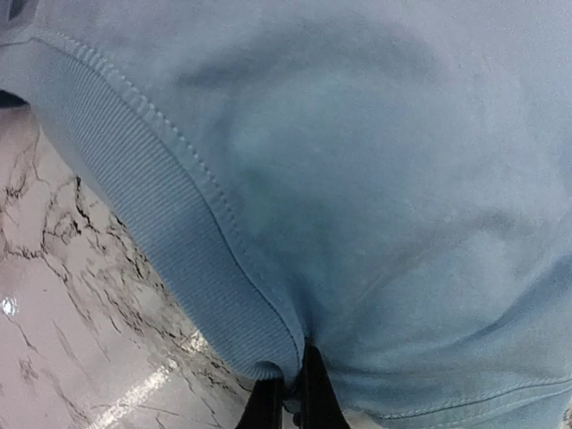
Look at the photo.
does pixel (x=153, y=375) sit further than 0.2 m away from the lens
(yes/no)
No
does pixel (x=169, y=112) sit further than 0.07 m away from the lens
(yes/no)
Yes
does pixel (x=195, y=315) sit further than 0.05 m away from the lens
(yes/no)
Yes
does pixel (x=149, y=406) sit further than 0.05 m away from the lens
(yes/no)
Yes
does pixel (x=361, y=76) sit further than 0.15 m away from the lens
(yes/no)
No
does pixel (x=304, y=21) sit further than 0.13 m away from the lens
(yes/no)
No
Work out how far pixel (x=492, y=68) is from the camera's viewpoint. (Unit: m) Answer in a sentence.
Pixel (x=492, y=68) is at a depth of 0.091 m.
